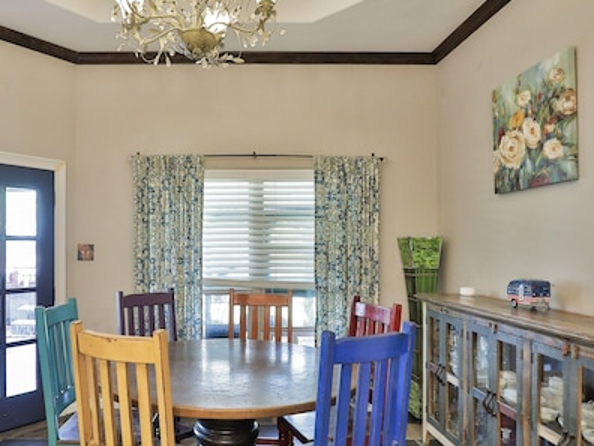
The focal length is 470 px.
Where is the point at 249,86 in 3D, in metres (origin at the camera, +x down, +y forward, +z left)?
(-1.19, 4.10, 0.43)

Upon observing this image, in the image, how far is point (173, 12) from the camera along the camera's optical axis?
6.82 ft

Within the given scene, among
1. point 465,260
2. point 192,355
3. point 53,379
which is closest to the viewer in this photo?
point 53,379

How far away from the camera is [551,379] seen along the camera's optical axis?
7.40 feet

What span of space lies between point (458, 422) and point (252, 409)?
1.69m

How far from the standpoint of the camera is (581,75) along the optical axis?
2.68 m

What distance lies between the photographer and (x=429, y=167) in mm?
4323

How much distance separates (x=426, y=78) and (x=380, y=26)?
0.81 meters

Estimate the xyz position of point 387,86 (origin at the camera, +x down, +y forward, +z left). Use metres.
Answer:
(-1.19, 4.29, -0.76)

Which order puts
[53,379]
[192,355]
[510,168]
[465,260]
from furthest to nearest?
[465,260]
[510,168]
[192,355]
[53,379]

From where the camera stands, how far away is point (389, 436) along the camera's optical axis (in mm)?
1899

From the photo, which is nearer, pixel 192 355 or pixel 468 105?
pixel 192 355

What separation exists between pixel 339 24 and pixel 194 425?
3.02 m

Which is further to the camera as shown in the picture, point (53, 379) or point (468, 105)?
point (468, 105)

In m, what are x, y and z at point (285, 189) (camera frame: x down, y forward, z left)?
(-0.29, 4.10, 0.12)

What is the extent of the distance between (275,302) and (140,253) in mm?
1344

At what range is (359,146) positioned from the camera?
4.23 m

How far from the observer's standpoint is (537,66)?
298 cm

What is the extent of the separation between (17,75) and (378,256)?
10.9 ft

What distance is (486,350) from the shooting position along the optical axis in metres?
2.67

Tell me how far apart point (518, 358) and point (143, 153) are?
312 cm

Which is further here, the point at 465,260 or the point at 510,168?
the point at 465,260

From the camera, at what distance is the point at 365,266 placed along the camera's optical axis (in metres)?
4.06
